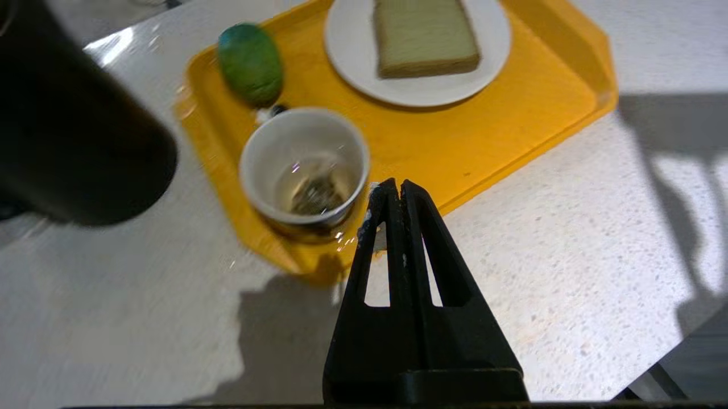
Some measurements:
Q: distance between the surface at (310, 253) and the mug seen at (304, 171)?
7.8 cm.
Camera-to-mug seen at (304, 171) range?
35.3 cm.
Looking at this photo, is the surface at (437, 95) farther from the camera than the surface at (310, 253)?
Yes.
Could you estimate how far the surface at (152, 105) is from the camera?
42.7 cm.
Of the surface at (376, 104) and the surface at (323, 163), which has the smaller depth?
The surface at (323, 163).
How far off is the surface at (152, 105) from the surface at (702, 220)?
60.7 cm.
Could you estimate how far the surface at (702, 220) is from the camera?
37.7 cm.
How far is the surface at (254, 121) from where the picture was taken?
40.3 cm.
